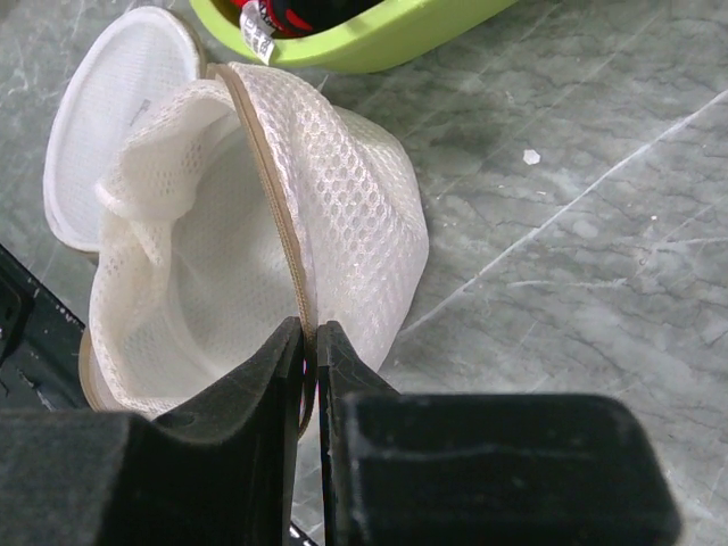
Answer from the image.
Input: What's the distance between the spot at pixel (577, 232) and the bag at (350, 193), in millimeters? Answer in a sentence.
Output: Measured in 3D, the distance from the spot at pixel (577, 232) to the bag at (350, 193) is 110 mm.
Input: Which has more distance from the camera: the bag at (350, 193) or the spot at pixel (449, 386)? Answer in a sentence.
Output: From the camera's viewpoint, the farther of the spot at pixel (449, 386) and the bag at (350, 193) is the spot at pixel (449, 386).
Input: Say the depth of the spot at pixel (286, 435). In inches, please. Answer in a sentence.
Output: The spot at pixel (286, 435) is at a depth of 3.5 in.
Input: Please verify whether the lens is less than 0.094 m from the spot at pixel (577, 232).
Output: no
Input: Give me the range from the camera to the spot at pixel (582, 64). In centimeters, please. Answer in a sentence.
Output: Looking through the camera, the spot at pixel (582, 64) is about 22.1 cm away.
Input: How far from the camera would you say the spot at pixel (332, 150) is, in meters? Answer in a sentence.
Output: The camera is separated from the spot at pixel (332, 150) by 0.163 m.
